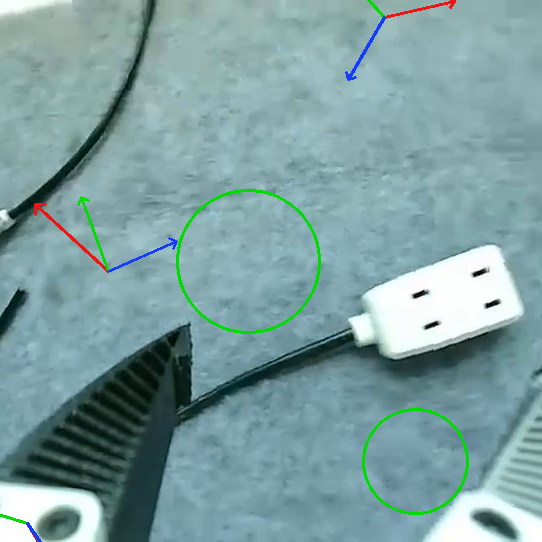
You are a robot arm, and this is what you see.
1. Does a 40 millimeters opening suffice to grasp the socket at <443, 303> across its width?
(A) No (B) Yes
(B)
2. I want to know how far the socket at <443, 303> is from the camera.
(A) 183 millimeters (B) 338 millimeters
(A)
